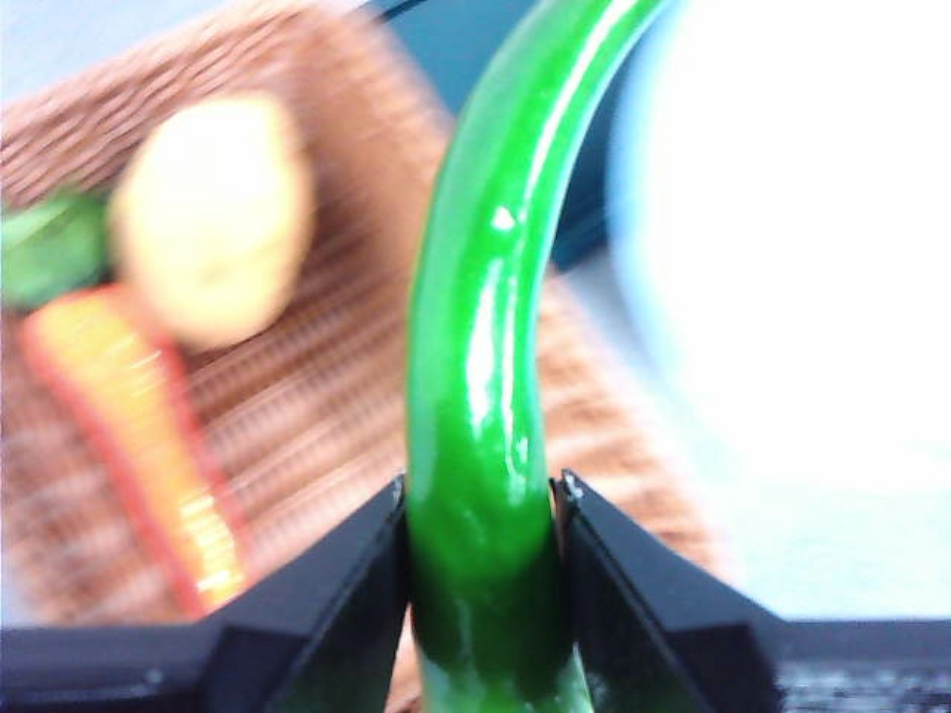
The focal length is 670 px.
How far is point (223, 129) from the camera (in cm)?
24.3
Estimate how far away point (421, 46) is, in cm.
33.4
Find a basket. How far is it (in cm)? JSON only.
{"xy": [299, 404], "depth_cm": 28.1}
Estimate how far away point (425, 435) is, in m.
0.10
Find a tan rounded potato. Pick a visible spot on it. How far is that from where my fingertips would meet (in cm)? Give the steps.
Where the fingertips would meet: pixel (486, 493), depth ≈ 13.3 cm
Tan rounded potato: pixel (213, 204), depth ≈ 23.5 cm
Ahead = object depth − fingertip depth = 23.5 − 13.3 = 10.2 cm
Right of the fingertips ≈ -9.5 cm
Down from the fingertips ≈ -8.0 cm
Straight-line distance = √(ahead² + right² + down²) = √(10.2² + (-9.5)² + (-8.0)²) = 16.1 cm
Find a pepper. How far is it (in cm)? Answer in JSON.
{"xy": [491, 624], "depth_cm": 9.7}
